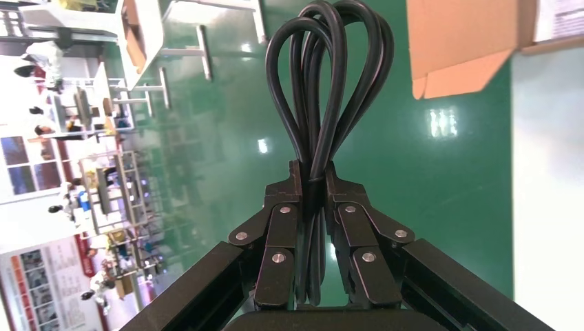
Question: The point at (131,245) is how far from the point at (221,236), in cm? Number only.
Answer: 371.8

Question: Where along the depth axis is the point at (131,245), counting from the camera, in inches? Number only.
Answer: 221.6

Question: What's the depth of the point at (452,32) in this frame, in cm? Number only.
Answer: 41.2

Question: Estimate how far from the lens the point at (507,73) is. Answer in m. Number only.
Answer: 1.041

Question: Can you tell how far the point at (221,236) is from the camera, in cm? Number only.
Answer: 286.7

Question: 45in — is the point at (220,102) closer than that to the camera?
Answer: No.

